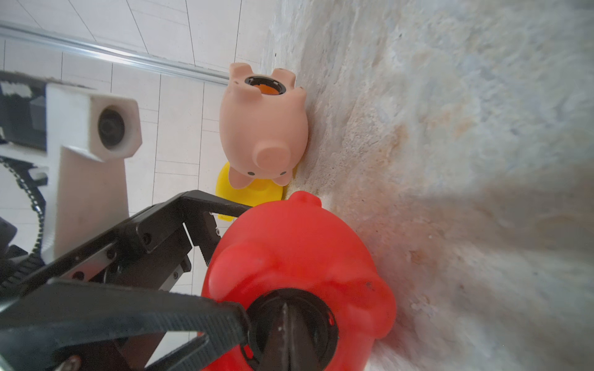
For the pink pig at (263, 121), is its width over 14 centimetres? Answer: no
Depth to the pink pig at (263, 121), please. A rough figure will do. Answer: 0.20 metres
